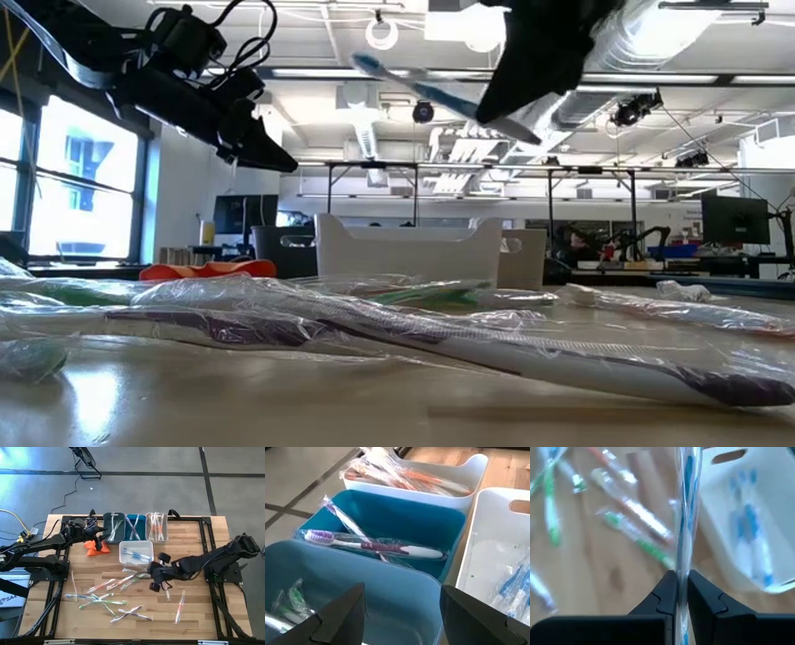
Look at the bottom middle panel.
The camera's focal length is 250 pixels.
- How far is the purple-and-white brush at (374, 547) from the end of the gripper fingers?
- 19.6 centimetres
